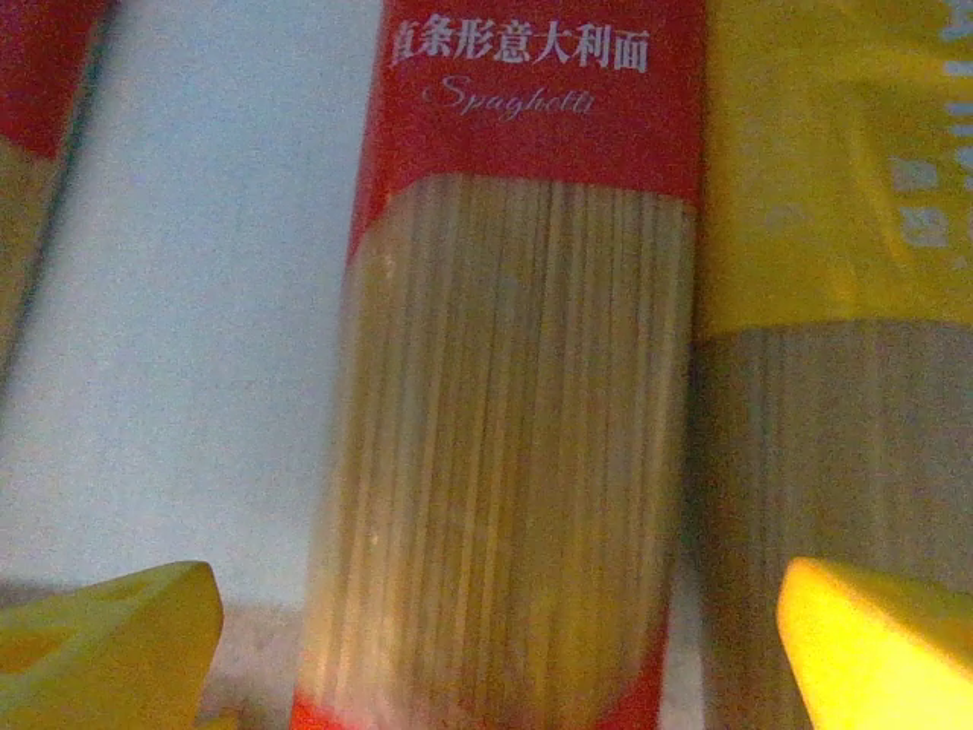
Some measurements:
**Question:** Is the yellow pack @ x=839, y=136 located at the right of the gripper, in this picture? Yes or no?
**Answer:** yes

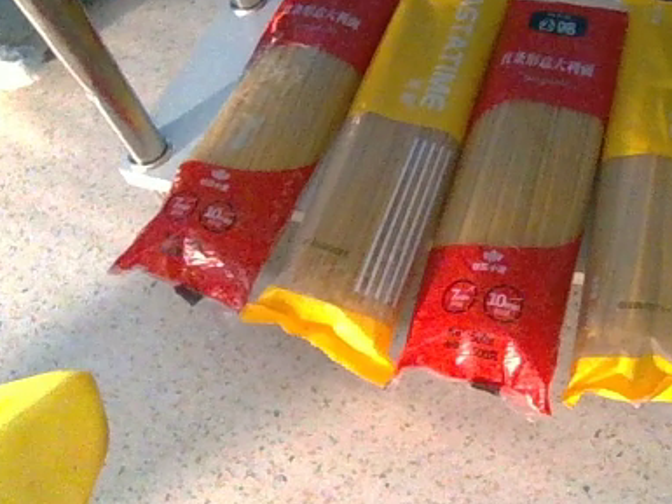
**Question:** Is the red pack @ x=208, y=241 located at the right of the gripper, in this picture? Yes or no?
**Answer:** no

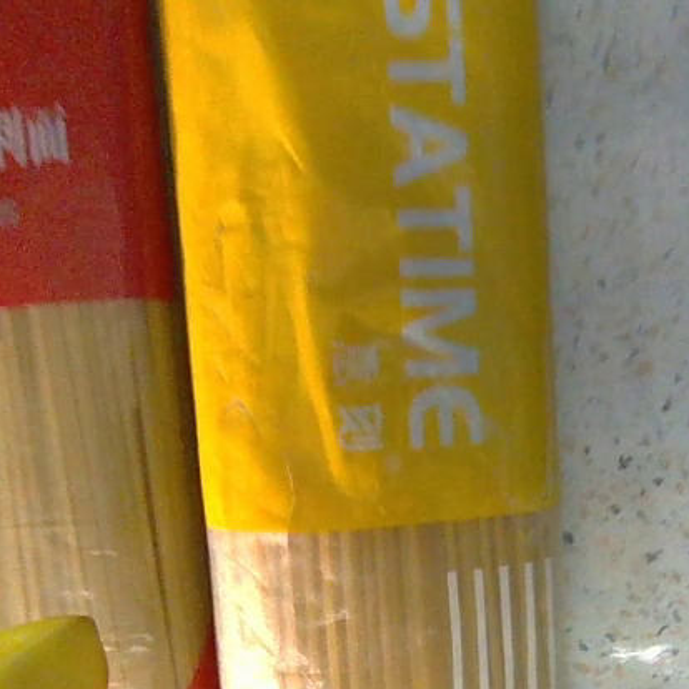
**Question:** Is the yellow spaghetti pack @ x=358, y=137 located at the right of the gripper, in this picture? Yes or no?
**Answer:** no

